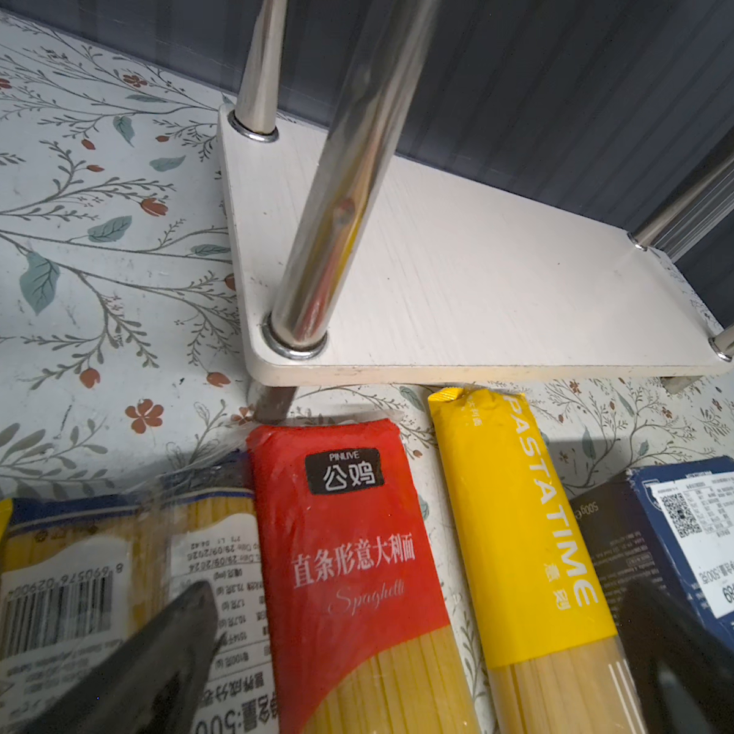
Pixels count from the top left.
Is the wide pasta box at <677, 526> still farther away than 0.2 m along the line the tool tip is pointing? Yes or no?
no
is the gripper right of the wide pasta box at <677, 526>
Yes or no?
no
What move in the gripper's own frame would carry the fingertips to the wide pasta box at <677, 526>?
0.146 m right, 0.090 m down, 0.106 m forward
